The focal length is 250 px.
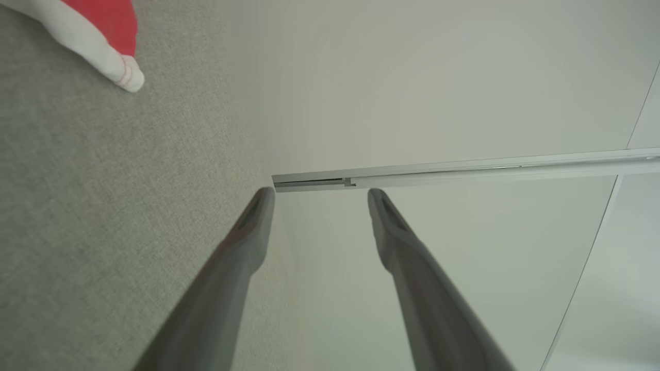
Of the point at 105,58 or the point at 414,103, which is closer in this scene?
the point at 105,58

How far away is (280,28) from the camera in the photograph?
59.1 cm

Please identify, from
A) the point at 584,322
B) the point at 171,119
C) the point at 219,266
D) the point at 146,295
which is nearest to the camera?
the point at 219,266

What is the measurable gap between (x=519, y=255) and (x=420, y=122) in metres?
0.523

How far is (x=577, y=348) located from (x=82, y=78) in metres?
1.483

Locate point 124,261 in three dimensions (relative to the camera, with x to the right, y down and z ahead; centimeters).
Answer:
(-12.4, 5.0, 14.9)

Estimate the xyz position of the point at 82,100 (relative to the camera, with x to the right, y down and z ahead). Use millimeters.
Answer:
(-134, -42, 131)

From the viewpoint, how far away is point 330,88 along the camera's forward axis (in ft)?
2.114

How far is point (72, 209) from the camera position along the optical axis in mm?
124

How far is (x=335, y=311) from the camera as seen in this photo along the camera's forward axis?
1.026 metres

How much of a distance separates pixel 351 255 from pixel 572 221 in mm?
664

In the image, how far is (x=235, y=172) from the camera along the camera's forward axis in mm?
290

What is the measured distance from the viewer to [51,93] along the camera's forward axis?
0.117 m

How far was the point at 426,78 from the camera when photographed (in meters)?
0.617

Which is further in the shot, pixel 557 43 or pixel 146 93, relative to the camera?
pixel 557 43

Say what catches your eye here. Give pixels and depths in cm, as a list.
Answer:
- garment (111, 31): 13.3 cm

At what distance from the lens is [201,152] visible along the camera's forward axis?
229mm

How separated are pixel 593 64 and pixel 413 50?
436 millimetres
